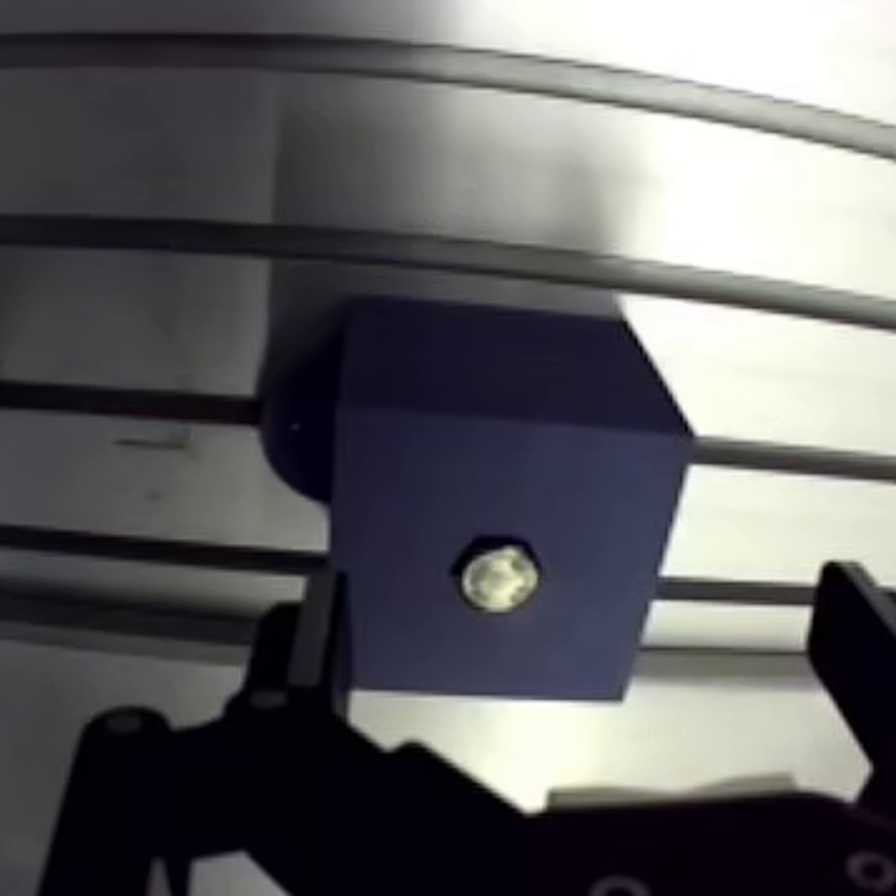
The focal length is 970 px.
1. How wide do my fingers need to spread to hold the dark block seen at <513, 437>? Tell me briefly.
Roughly 7.3 centimeters.
